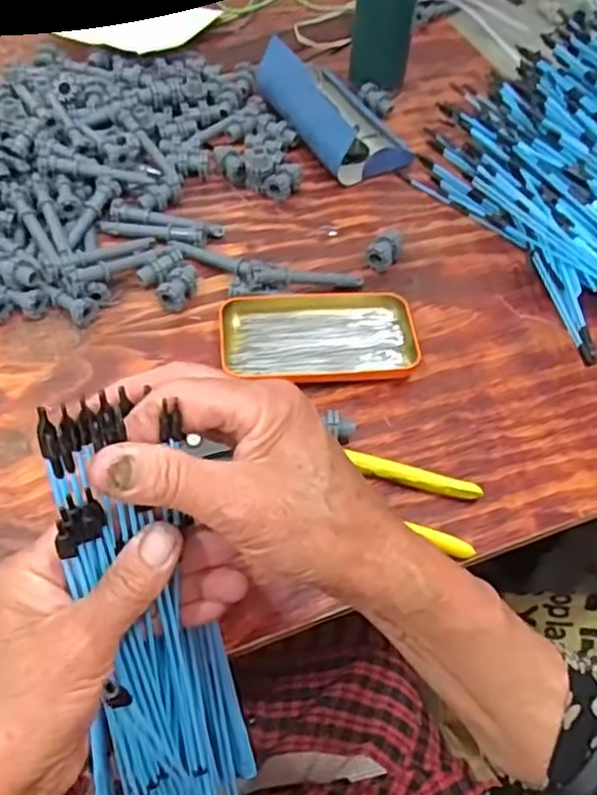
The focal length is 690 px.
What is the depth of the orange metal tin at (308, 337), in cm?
51.9
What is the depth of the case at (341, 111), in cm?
66.0
